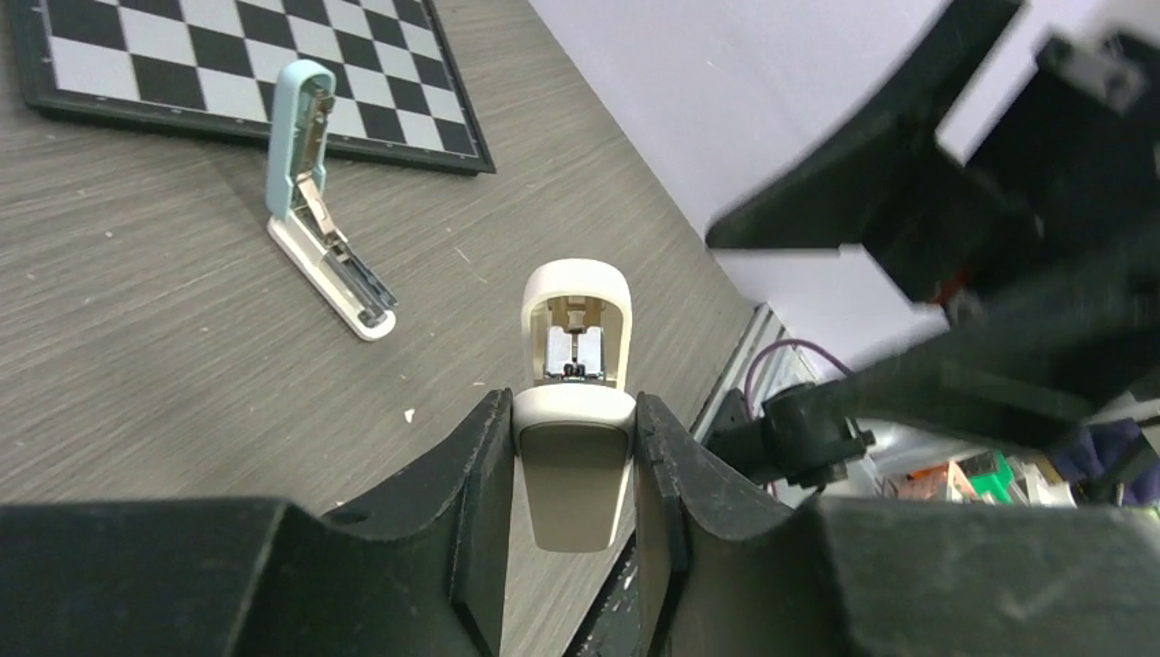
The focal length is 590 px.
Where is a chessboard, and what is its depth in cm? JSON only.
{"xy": [142, 65], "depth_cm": 35.3}
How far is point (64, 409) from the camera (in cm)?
27.7
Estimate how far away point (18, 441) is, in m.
0.262
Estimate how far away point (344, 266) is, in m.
0.380
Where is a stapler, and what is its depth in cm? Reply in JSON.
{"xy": [308, 236], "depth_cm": 37.3}
